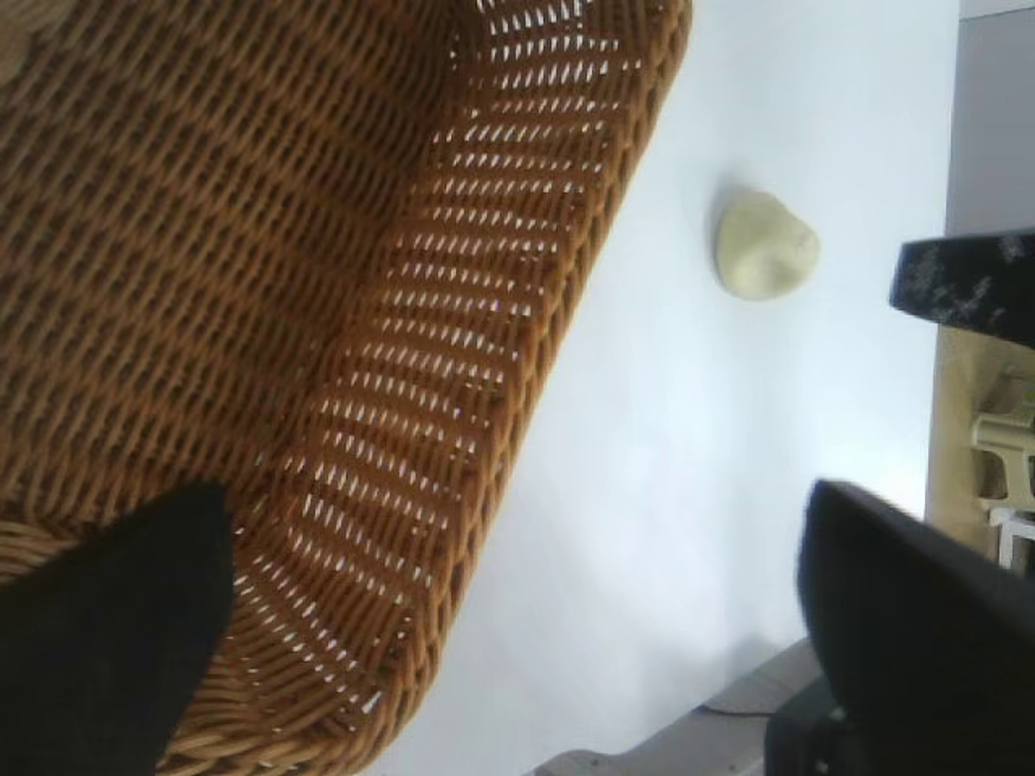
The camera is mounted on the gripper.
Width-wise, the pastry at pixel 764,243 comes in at 5.6cm.
